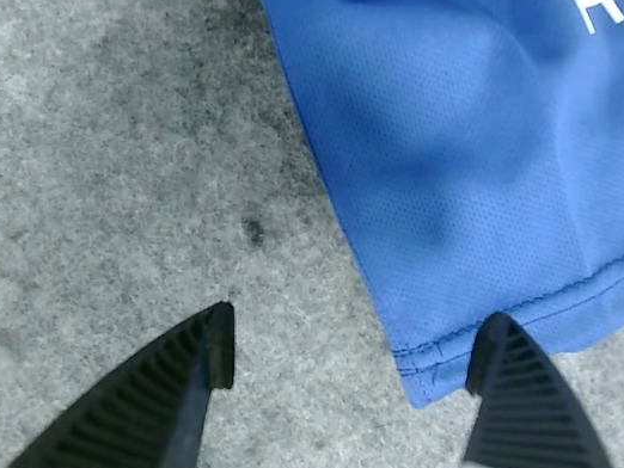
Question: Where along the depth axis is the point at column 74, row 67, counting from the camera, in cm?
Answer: 14.9 cm

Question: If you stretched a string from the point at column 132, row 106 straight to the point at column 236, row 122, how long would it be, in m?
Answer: 0.029 m

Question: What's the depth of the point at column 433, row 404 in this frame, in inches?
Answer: 6.5 in

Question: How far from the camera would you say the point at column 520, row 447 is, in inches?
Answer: 3.3 in

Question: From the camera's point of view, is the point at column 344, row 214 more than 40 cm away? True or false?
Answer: false

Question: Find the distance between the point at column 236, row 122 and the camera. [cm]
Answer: 15.5 cm

